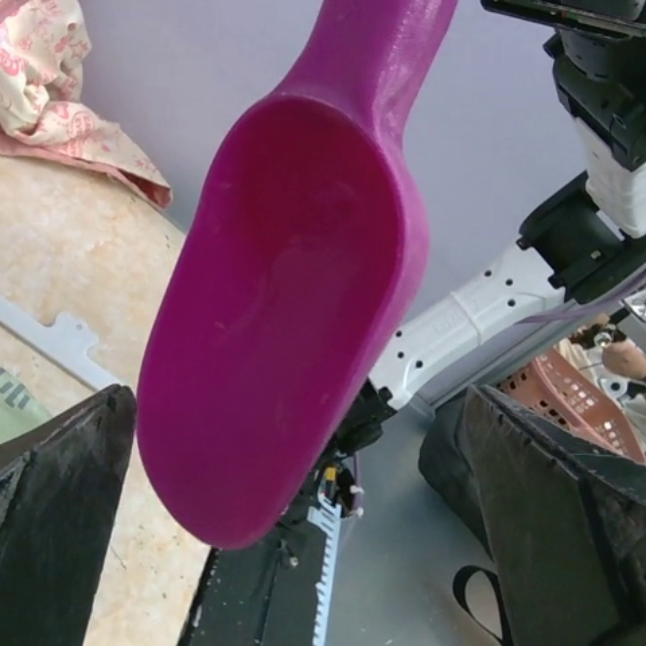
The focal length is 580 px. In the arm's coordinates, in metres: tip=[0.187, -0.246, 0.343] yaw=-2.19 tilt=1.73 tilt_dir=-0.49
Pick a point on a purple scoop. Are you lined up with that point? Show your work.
Purple scoop: pixel (302, 263)
Going straight down, the gripper lands at: (297, 398)
Error right in the picture ~ -0.020 m
Error up in the picture ~ 0.006 m
Picture right, in the arm's axes = (cos(yaw), sin(yaw)) = (cos(-2.19), sin(-2.19)) = (-0.580, -0.814)
Picture up, in the arm's axes = (-sin(yaw), cos(yaw)) = (0.814, -0.580)
Move = error right * picture right + error up * picture up = -0.020 * (-0.580, -0.814) + 0.006 * (0.814, -0.580) = (0.016, 0.013) m
Goal = tip + move = (0.187, -0.246) + (0.016, 0.013) = (0.203, -0.233) m
Length of the move = sqrt(0.016**2 + 0.013**2) = 0.021 m
Lined up (within 0.02 m)? 0.021 >= 0.02, so no
